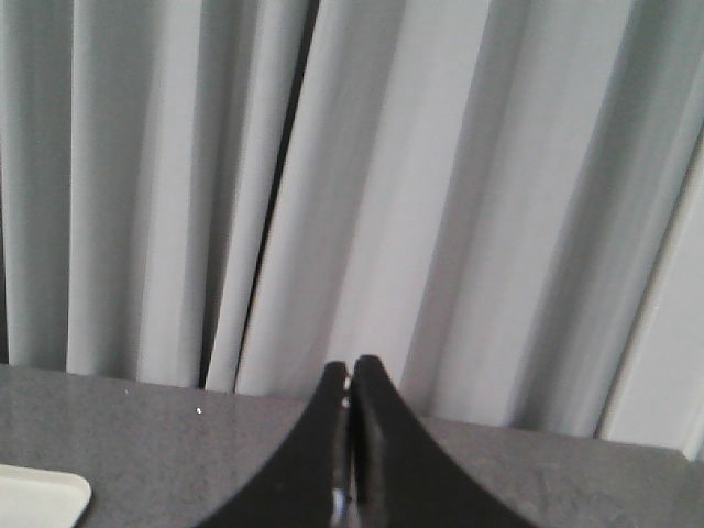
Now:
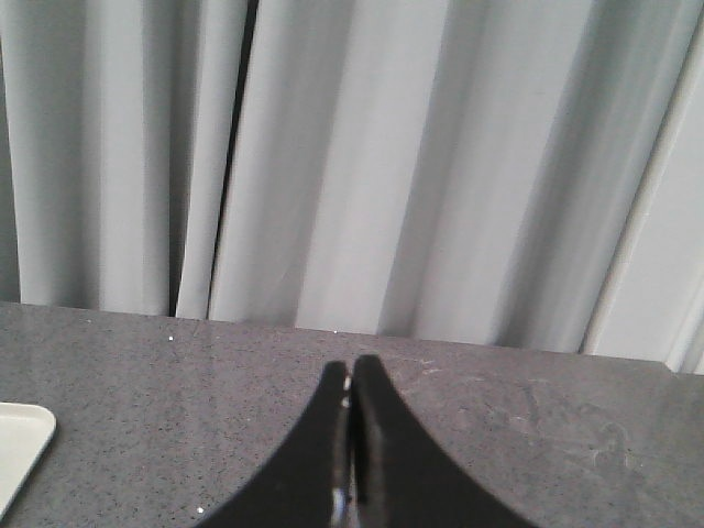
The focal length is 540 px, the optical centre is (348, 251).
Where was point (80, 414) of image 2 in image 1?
[113, 484]
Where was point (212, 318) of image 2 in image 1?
[238, 392]
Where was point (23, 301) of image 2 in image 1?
[69, 371]
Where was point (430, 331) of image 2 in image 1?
[446, 411]
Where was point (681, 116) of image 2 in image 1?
[682, 214]
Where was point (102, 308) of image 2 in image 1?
[139, 380]
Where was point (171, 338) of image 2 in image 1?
[199, 410]
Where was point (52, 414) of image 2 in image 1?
[88, 483]
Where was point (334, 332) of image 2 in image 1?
hidden
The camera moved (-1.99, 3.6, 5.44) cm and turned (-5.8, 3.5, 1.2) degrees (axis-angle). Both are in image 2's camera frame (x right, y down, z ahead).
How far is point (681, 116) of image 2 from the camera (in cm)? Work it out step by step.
Match in image 1: (682, 214)
Lens distortion: small
With the camera's turn undone = (682, 214) rotated by (5.8, -3.5, -1.2) degrees = (640, 154)
Shift in x = 640 - 681 = -41 px
Pixels from centre = 640 - 348 = 292 px
Depth = (focal length · move right - pixels from centre · move ahead) / shift = (540 · (-1.99) - 292 · 5.44) / (-41) = (-1074.6 - 1588.48) / (-41) = -2663.08 / (-41) = 65.0 cm
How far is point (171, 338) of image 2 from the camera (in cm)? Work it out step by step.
Match in image 1: (199, 410)
Lens distortion: small
With the camera's turn undone = (199, 410) rotated by (5.8, -3.5, -1.2) degrees = (170, 358)
Shift in y = 358 - 338 = 20 px
Pixels from centre = 358 - 251 = 107 px
Depth = (focal length · move down - pixels from centre · move ahead) / shift = (540 · 3.6 - 107 · 5.44) / 20 = (1944 - 582.08) / 20 = 1361.92 / 20 = 68.1 cm
